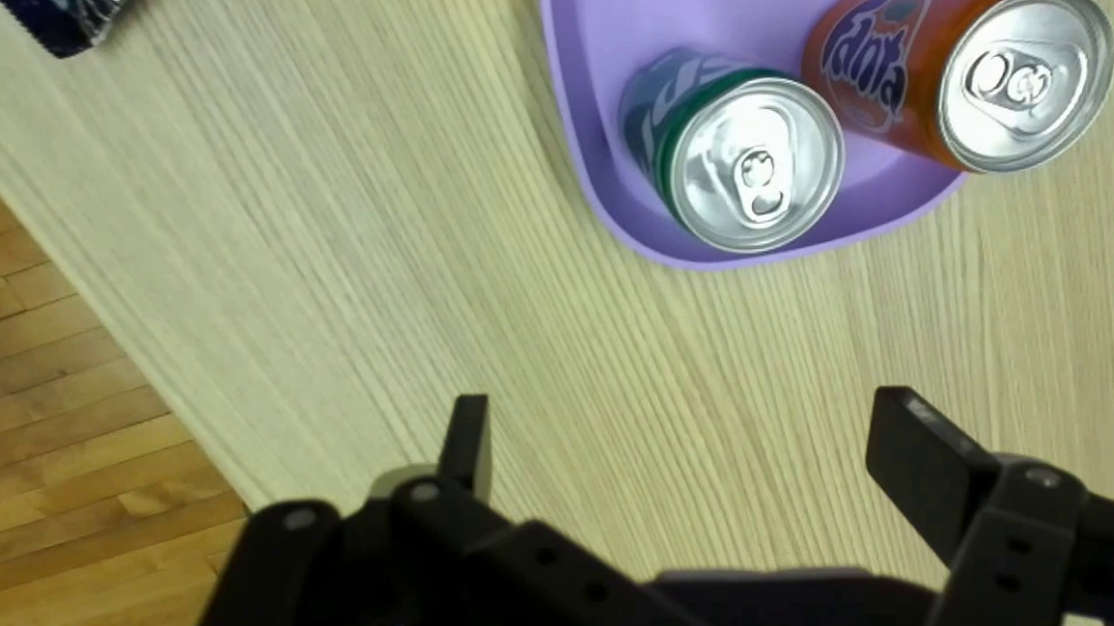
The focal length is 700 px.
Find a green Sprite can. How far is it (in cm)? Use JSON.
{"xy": [732, 133], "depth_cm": 21.2}
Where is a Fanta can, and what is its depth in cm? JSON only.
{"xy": [968, 80], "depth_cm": 21.0}
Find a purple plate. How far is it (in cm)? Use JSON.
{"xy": [607, 35], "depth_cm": 29.6}
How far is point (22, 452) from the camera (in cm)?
118.3
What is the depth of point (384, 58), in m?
0.297
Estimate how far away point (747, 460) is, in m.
0.397
